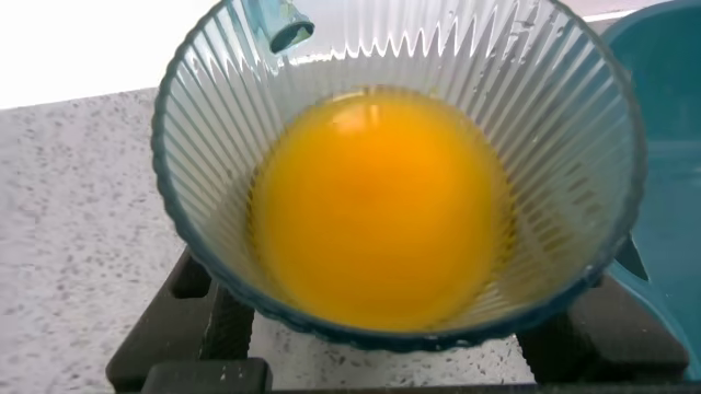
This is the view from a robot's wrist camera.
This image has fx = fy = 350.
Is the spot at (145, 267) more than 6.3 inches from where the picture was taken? yep
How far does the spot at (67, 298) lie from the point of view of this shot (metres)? Somewhere near 0.201 metres.
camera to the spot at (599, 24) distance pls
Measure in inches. About 10.1 inches from the camera.
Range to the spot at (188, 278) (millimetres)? It's roughly 87 millimetres from the lens.
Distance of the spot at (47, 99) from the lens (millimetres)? Maybe 271 millimetres.
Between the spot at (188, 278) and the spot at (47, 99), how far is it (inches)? I'd say 11.1 inches.
